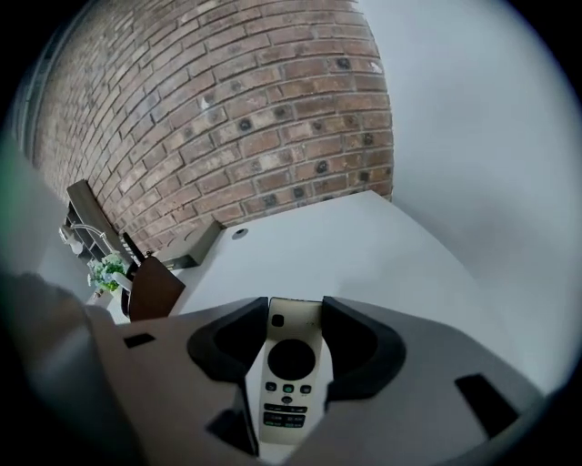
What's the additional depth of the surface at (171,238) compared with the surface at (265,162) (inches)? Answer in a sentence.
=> The offset in depth of the surface at (171,238) relative to the surface at (265,162) is 5.0 in.
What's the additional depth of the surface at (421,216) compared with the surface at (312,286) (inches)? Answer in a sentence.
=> The offset in depth of the surface at (421,216) relative to the surface at (312,286) is 4.0 in.
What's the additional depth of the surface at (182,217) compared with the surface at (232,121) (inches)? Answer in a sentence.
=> The offset in depth of the surface at (182,217) relative to the surface at (232,121) is 6.1 in.
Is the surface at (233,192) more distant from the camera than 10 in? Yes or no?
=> Yes
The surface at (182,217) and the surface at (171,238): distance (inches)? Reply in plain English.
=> Straight-line distance, the surface at (182,217) to the surface at (171,238): 5.9 in.
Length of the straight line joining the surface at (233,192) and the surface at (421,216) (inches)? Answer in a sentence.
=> From the surface at (233,192) to the surface at (421,216) it is 23.8 in.
